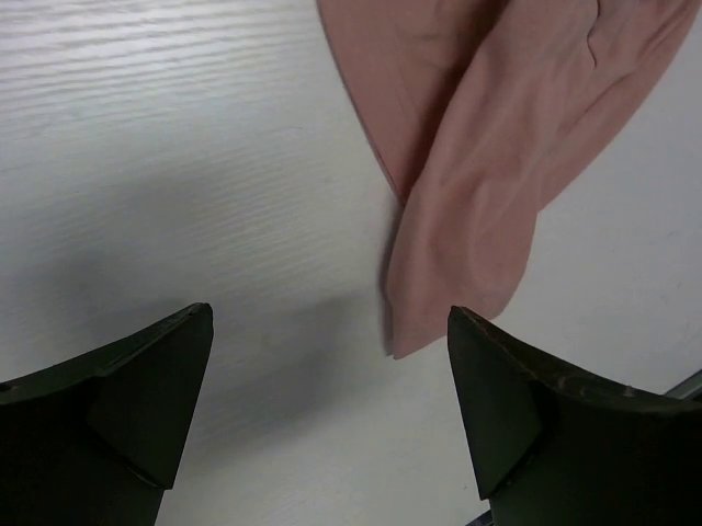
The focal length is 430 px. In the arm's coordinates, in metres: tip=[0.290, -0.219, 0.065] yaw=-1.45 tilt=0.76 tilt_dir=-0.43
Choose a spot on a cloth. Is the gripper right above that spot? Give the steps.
Cloth: pixel (488, 101)
Spot straight below the gripper: (283, 280)
Offset right in the picture ≈ 0.085 m
Offset up in the picture ≈ 0.076 m
Picture right, in the arm's axes = (cos(yaw), sin(yaw)) = (cos(-1.45), sin(-1.45)) = (0.121, -0.993)
Picture up, in the arm's axes = (-sin(yaw), cos(yaw)) = (0.993, 0.121)
Move = offset right × picture right + offset up × picture up = 0.085 × (0.121, -0.993) + 0.076 × (0.993, 0.121) = (0.086, -0.075) m
New position = tip + move = (0.290, -0.219) + (0.086, -0.075) = (0.376, -0.294) m
Length of the move = √(0.086² + (-0.075)²) = 0.114 m
Lined up (within 0.02 m)? 0.114 ≥ 0.02, so no
